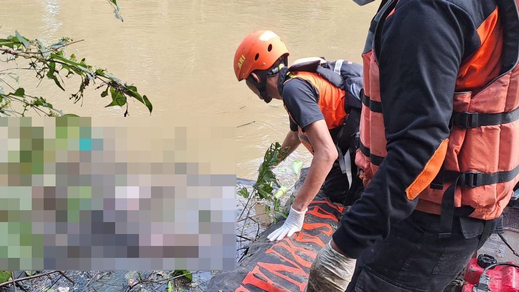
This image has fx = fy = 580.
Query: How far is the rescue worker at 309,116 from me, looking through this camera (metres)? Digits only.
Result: 2.36
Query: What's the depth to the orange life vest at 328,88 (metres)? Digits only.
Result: 2.53
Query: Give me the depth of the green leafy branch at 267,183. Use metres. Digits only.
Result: 2.51
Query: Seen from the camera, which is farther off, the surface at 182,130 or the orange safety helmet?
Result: orange safety helmet
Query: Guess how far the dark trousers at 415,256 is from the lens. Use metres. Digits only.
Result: 1.68
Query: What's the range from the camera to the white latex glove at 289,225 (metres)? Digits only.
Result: 2.45
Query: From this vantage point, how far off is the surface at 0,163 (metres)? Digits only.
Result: 1.69
